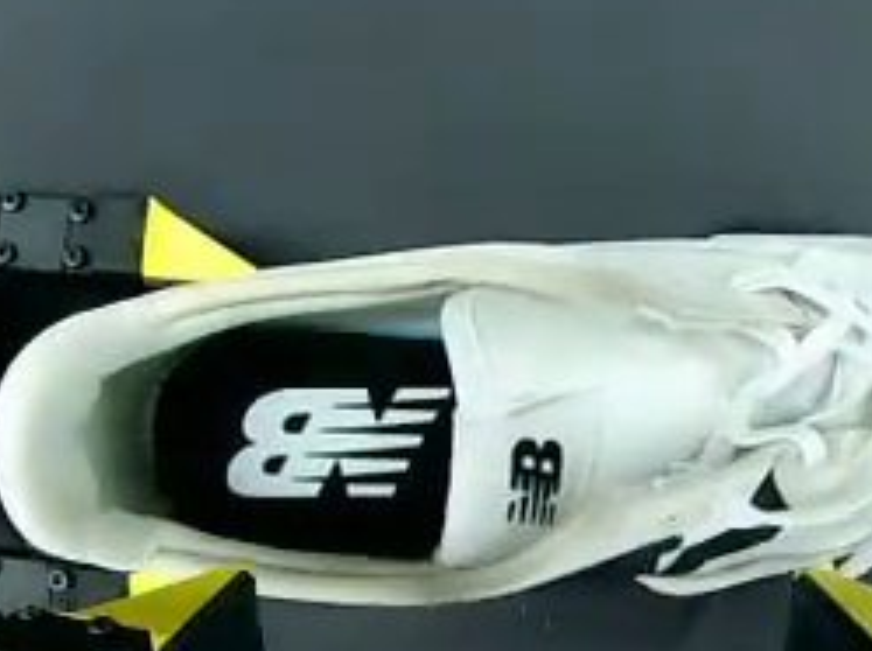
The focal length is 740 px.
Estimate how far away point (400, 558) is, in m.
0.182
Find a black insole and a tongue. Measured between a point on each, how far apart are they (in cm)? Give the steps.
Black insole: pixel (295, 439), depth ≈ 18.1 cm
Tongue: pixel (576, 397), depth ≈ 16.6 cm
Offset across the image ≈ 7.2 cm
Depth offset = 18.1 - 16.6 = 1.5 cm
Straight-line distance = √(offset across the image² + depth offset²) = √(7.2² + 1.5²) = 7.4 cm
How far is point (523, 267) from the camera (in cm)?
15.8
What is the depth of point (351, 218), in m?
0.224
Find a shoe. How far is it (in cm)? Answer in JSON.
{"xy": [474, 421], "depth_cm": 16.3}
